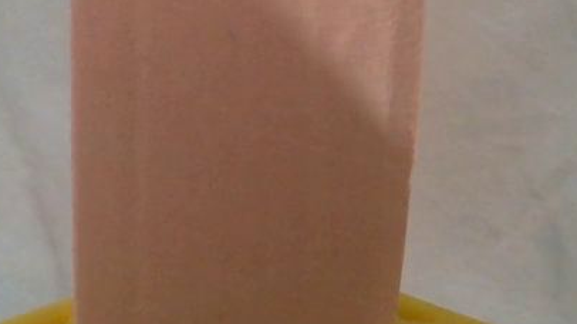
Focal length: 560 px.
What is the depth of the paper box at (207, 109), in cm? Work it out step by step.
Actual size ≈ 4.0 cm
Edge pixels: (73, 109), (418, 109)
Size in pixels = 418 - 73 = 345 px
Depth = focal length * actual size / size in pixels = 560 * 4.0 / 345 = 6.5 cm
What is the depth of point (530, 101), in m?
0.14
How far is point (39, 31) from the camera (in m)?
0.22
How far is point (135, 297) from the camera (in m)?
0.07
